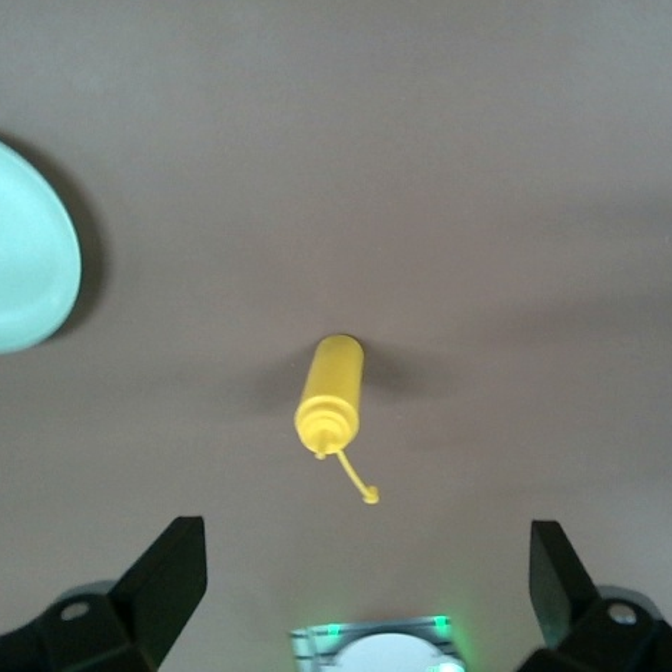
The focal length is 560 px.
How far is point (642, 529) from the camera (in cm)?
65.1
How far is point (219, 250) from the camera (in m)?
0.51
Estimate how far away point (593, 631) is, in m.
0.10
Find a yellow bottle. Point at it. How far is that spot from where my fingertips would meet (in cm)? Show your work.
Where the fingertips would meet: pixel (372, 532), depth ≈ 16.4 cm
Yellow bottle: pixel (327, 420), depth ≈ 41.2 cm
Ahead = object depth - fingertip depth = 41.2 - 16.4 = 24.8 cm
Right of the fingertips ≈ -5.0 cm
Down from the fingertips ≈ 0.7 cm
Total distance = √(ahead² + right² + down²) = √(24.8² + (-5.0)² + 0.7²) = 25.3 cm
